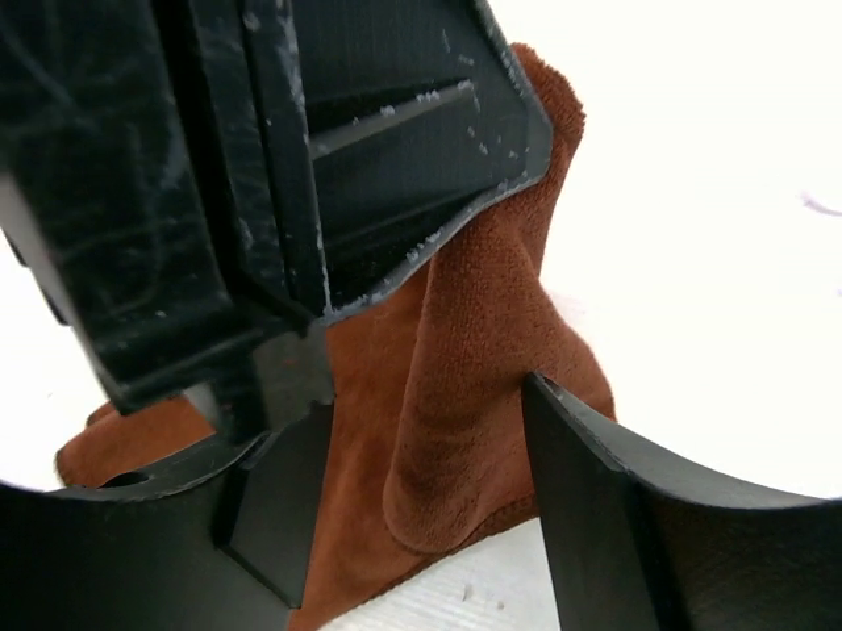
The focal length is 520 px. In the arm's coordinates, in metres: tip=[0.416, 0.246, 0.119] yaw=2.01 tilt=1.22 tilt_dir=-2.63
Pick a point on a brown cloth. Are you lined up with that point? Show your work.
Brown cloth: pixel (428, 479)
Spot straight below the gripper: (426, 385)
Offset right in the picture: about -0.004 m
Offset up in the picture: about -0.025 m
Picture right, in the arm's axes = (cos(yaw), sin(yaw)) = (cos(2.01), sin(2.01)) = (-0.425, 0.905)
Picture up, in the arm's axes = (-sin(yaw), cos(yaw)) = (-0.905, -0.425)
Move = offset right * picture right + offset up * picture up = -0.004 * (-0.425, 0.905) + (-0.025) * (-0.905, -0.425) = (0.024, 0.007) m
Goal = tip + move = (0.416, 0.246) + (0.024, 0.007) = (0.440, 0.253) m
Length of the move = sqrt(0.024^2 + 0.007^2) = 0.025 m
Lined up (within 0.02 m)? 0.025 >= 0.02, so no
